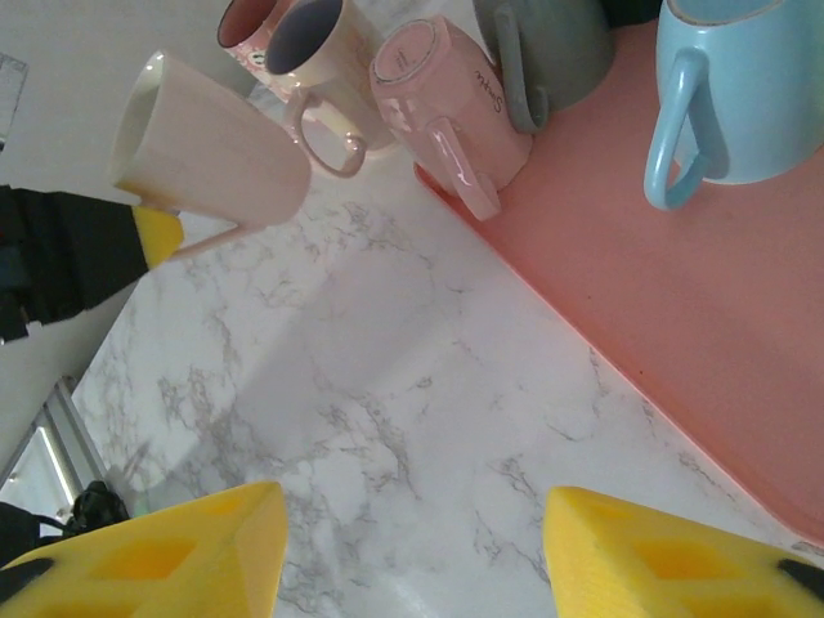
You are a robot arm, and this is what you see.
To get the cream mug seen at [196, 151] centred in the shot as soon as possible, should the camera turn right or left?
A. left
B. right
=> A
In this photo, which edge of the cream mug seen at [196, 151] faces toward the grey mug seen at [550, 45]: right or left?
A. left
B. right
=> B
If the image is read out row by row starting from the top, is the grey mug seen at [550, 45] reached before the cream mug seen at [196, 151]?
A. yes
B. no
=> A
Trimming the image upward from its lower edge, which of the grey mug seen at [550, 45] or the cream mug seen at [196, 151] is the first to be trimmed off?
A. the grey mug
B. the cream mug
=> B
